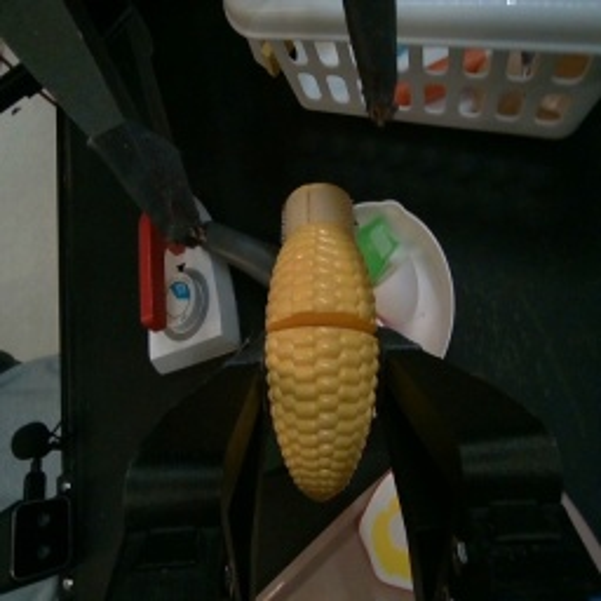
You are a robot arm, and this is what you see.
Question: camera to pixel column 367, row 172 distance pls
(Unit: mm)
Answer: 327 mm

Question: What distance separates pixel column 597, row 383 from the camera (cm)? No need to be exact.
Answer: 24 cm

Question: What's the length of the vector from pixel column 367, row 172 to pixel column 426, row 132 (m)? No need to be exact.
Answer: 0.06 m

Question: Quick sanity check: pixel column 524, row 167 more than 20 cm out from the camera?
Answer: yes

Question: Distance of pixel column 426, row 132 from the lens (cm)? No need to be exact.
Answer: 32 cm

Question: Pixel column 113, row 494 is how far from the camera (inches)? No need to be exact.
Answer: 13 in

